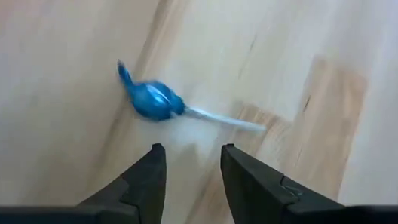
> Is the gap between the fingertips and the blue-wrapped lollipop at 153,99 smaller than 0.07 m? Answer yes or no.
yes
